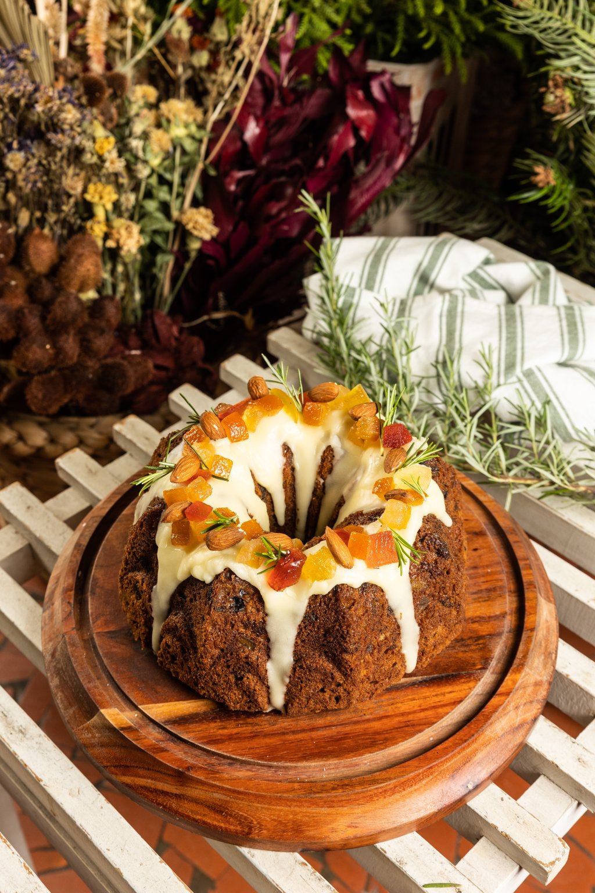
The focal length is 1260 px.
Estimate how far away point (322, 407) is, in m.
0.838
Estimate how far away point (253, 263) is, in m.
1.226
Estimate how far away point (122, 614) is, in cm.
82.7
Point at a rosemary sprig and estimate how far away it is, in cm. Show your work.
Location: (285, 383)
Edge pixels: (263, 354), (303, 408)
Apparent size = √((303 − 263)² + (408 − 354)²) = 67 px
Physical size ≈ 4.5 cm
Distance from the camera = focal length × physical size / apparent size = 1260 × 4.5 / 67 = 84.6 cm
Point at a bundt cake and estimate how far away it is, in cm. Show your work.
Location: (264, 566)
Edge pixels: (119, 588), (459, 518)
Apparent size = √((459 − 119)² + (588 − 518)²) = 347 px
Physical size ≈ 21.4 cm
Distance from the camera = focal length × physical size / apparent size = 1260 × 21.4 / 347 = 77.7 cm
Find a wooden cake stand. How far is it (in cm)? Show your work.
Location: (318, 749)
Edge pixels: (61, 710), (542, 703)
Apparent size = √((542 − 61)² + (710 − 703)²) = 481 px
Physical size ≈ 29.4 cm
Distance from the camera = focal length × physical size / apparent size = 1260 × 29.4 / 481 = 77.0 cm
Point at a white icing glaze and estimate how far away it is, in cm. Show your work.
Location: (248, 504)
Edge pixels: (160, 568), (438, 490)
Apparent size = √((438 − 160)² + (568 − 490)²) = 289 px
Physical size ≈ 18.3 cm
Distance from the camera = focal length × physical size / apparent size = 1260 × 18.3 / 289 = 79.8 cm
